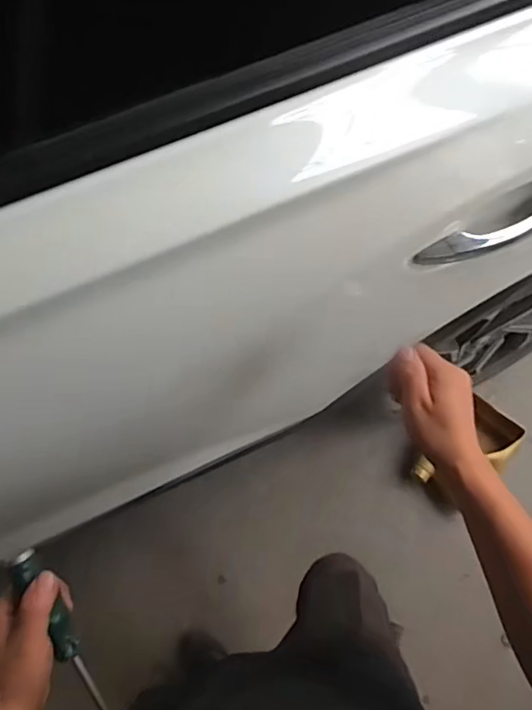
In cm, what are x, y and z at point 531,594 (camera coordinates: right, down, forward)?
(20.9, 18.8, 42.2)

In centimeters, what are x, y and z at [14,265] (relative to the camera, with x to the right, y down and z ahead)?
(-20.6, -7.3, 45.0)

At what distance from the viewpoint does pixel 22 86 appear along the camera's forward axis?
93.1 cm

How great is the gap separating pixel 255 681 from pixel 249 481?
2.935ft

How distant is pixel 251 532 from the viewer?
55.70 inches

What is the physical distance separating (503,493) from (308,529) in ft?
3.43

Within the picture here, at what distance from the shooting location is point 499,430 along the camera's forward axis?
1494 mm

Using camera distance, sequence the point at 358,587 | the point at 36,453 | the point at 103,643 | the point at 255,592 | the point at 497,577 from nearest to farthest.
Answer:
the point at 497,577 → the point at 358,587 → the point at 36,453 → the point at 103,643 → the point at 255,592

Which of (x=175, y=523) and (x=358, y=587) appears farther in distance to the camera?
(x=175, y=523)

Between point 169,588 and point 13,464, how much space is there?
617 millimetres

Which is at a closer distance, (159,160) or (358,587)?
(159,160)

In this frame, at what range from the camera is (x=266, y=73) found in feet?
1.62

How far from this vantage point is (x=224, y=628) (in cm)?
133.9

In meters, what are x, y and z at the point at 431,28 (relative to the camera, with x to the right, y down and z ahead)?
(0.152, -0.299, 0.506)

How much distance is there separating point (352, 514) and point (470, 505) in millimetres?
1021

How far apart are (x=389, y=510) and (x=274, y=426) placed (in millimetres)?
565

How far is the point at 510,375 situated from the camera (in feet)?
5.22

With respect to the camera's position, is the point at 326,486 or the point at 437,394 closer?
the point at 437,394

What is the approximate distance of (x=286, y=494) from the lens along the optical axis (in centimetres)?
144.3

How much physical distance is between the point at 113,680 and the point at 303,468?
0.67m

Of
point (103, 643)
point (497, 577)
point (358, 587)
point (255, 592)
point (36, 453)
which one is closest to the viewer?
point (497, 577)

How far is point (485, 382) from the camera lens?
5.115 feet

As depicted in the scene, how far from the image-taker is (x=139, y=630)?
1.28 metres
